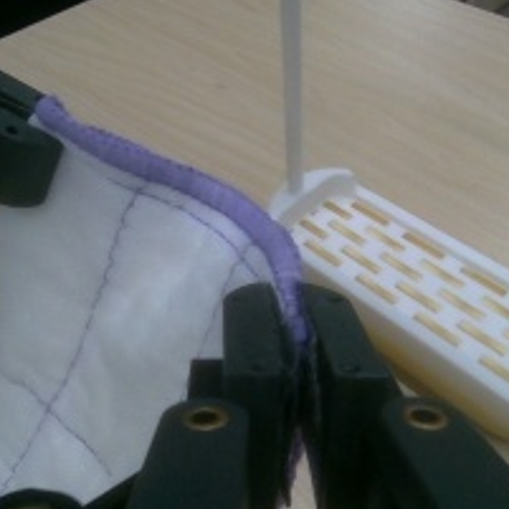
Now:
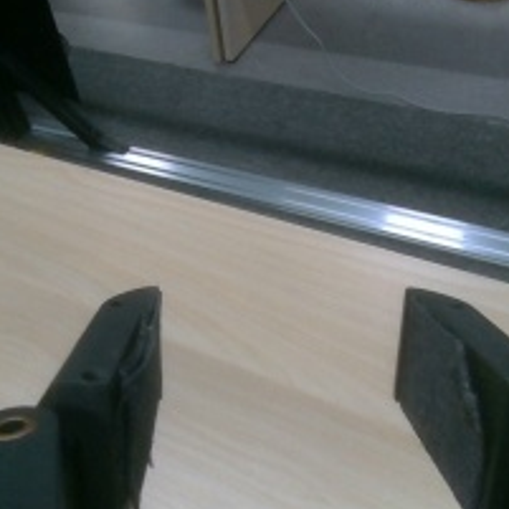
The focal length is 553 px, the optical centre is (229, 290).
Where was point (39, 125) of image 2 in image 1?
hidden
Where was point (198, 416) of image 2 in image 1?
out of view
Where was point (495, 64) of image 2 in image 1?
out of view
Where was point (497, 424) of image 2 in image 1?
on the gripper
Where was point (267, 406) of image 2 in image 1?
out of view
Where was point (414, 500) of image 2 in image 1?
out of view
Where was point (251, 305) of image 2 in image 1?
out of view
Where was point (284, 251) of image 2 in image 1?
out of view
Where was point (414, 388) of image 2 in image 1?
on the gripper
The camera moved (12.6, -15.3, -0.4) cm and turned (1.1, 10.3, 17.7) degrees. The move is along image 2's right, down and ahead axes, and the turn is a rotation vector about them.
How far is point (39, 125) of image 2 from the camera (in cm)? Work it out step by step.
Match in image 1: hidden, so can't triangulate
Depth by eye ≈ 153.4 cm
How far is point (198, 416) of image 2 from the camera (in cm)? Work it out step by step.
Match in image 1: out of view, so can't triangulate
Depth by eye ≈ 31.5 cm
